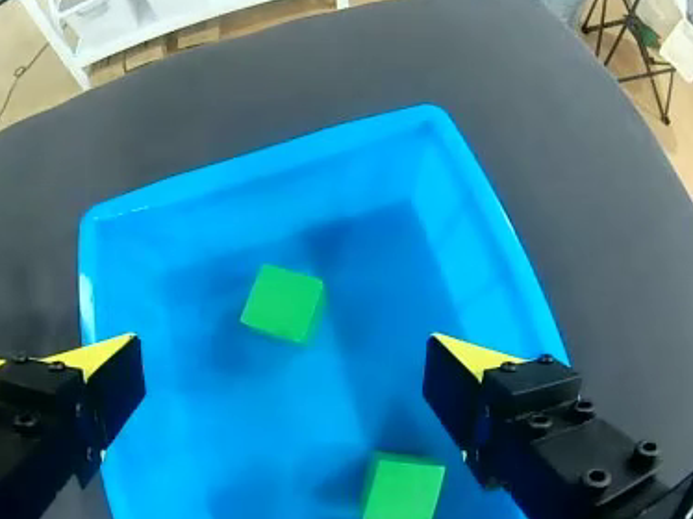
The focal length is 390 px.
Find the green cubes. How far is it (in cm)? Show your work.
Pixel: (282, 303)
Edge pixels: (274, 336), (295, 271)
Size in pixels = sqrt((295 - 274)**2 + (336 - 271)**2) = 68 px
Real size ~ 3.0 cm
Depth = focal length * real size / size in pixels = 390 * 3.0 / 68 = 17.2 cm
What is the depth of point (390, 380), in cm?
17.2
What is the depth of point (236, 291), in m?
0.203
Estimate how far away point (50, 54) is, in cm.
156.9
